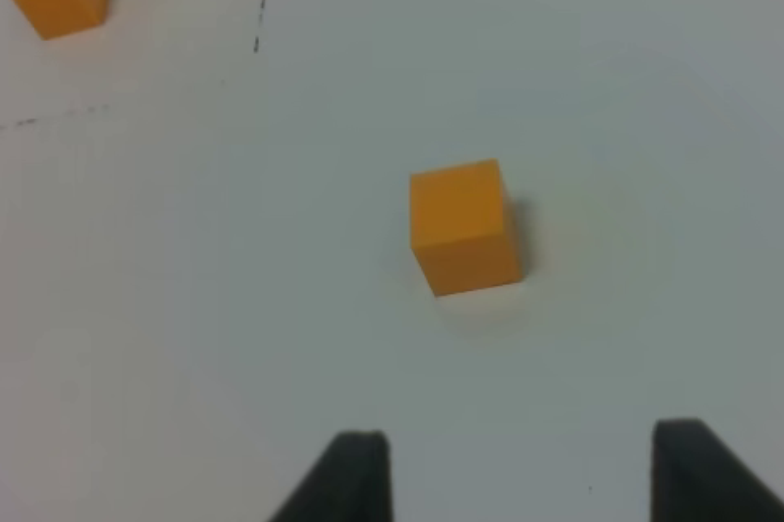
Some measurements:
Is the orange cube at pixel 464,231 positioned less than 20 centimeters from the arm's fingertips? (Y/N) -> N.
